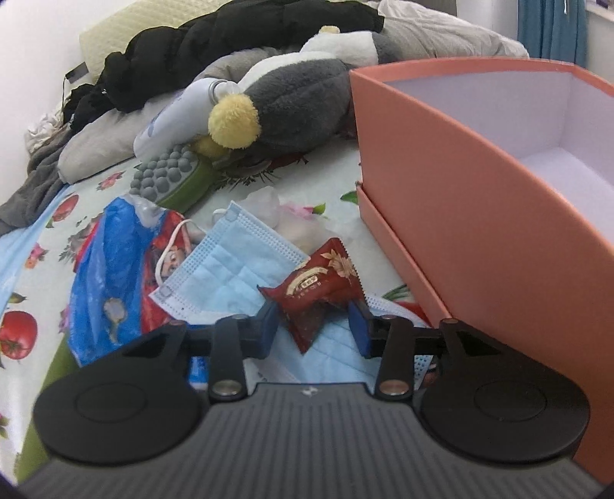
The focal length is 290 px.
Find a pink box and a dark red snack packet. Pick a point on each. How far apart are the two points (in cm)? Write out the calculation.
Pink box: at (487, 189), depth ≈ 8.0 cm
Dark red snack packet: at (327, 281), depth ≈ 14.2 cm
Offset in the image plane ≈ 6.2 cm
Depth offset = 14.2 - 8.0 = 6.2 cm
Distance = sqrt(offset in the image plane^2 + depth offset^2) = sqrt(6.2^2 + 6.2^2) = 8.8 cm
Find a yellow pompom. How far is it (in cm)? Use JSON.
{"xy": [233, 118], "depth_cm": 22.4}
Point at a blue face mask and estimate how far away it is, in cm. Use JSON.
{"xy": [241, 255], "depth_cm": 19.3}
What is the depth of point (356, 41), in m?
0.298
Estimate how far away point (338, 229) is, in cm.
23.3
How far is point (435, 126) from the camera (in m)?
0.095
